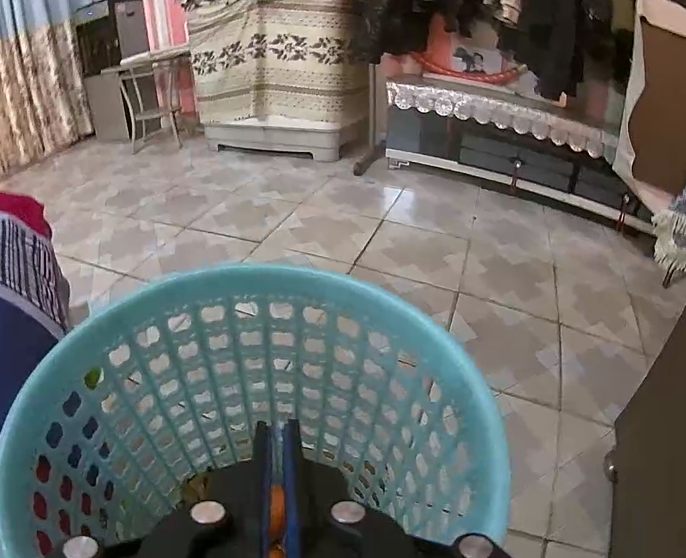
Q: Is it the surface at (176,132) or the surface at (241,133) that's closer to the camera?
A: The surface at (241,133).
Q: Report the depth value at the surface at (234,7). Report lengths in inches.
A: 59.0 inches.
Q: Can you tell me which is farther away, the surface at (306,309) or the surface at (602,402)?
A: The surface at (602,402).
